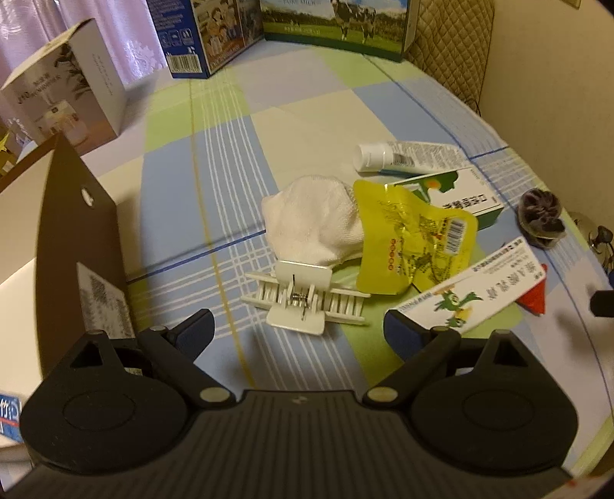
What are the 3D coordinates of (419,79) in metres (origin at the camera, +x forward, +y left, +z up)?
(0.355, -0.180, 0.247)

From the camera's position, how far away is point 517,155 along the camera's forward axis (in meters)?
0.275

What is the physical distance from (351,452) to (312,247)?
0.164m

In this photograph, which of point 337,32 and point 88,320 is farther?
point 337,32

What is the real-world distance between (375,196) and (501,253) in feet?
0.328

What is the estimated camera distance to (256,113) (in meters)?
0.321

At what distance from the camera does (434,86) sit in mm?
344

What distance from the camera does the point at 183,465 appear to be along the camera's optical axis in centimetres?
3.6

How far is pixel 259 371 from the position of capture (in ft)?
0.594

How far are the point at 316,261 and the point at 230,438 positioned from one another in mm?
160

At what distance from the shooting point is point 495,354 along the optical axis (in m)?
0.068

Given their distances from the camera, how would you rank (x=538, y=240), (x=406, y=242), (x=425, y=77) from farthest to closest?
1. (x=425, y=77)
2. (x=538, y=240)
3. (x=406, y=242)

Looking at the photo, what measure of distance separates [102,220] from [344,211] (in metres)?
0.206

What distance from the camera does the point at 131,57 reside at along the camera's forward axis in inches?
35.68

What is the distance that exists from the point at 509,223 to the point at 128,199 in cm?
39.2

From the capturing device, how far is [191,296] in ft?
0.695

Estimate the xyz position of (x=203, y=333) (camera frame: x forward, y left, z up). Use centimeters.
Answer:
(11.8, 4.3, -4.1)

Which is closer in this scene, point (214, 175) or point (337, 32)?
point (214, 175)

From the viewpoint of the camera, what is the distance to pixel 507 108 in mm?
611

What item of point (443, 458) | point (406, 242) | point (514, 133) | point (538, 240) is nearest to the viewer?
point (443, 458)

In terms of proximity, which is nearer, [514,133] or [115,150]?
[115,150]

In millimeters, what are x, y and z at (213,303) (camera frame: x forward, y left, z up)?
(208, 66, -47)

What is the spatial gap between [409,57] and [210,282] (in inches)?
24.70
